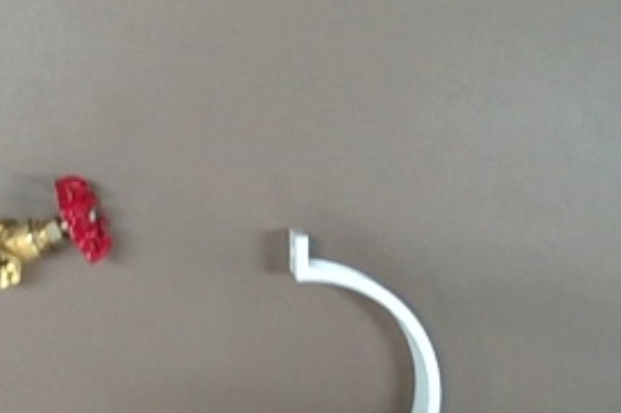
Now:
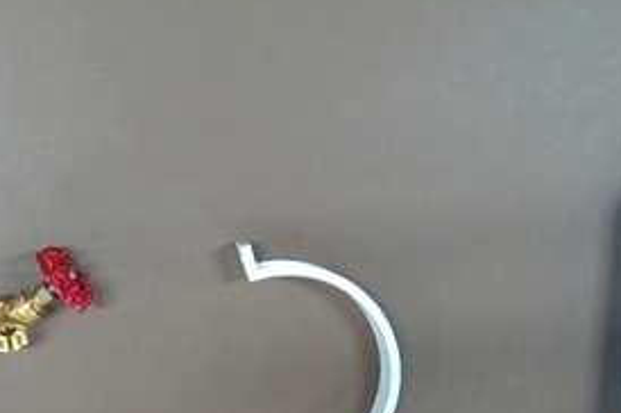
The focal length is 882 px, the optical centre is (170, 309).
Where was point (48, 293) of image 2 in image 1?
[58, 231]
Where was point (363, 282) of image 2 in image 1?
[422, 313]
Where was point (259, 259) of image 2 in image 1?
[313, 257]
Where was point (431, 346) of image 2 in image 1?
[475, 406]
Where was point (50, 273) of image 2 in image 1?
[68, 208]
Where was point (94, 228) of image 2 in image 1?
[131, 168]
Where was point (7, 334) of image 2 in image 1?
out of view
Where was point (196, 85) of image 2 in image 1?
[296, 32]
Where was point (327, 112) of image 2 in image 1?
[437, 107]
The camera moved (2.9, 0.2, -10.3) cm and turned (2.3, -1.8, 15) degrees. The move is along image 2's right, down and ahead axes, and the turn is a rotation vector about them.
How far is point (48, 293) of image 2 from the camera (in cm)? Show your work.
Match in image 1: (58, 231)
Lens distortion: small
Corrected for the turn = (58, 231) rotated by (-2.3, 1.8, -15) degrees = (74, 294)
Shift in x = 74 - 48 = 26 px
Pixels from centre = 74 - 170 = -96 px
Depth = (focal length * move right - pixels from centre * move ahead) / shift = (882 * 2.9 - (-96) * (-10.3)) / 26 = (2557.8 - 988.8) / 26 = 1569 / 26 = 60.3 cm
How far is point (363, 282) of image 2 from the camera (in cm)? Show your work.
Match in image 1: (422, 313)
Lens distortion: small
Corrected for the turn = (422, 313) rotated by (-2.3, 1.8, -15) degrees = (449, 279)
Shift in x = 449 - 363 = 86 px
Pixels from centre = 449 - 170 = 279 px
Depth = (focal length * move right - pixels from centre * move ahead) / shift = (882 * 2.9 - 279 * (-10.3)) / 86 = (2557.8 - (-2873.7)) / 86 = 5431.5 / 86 = 63.2 cm
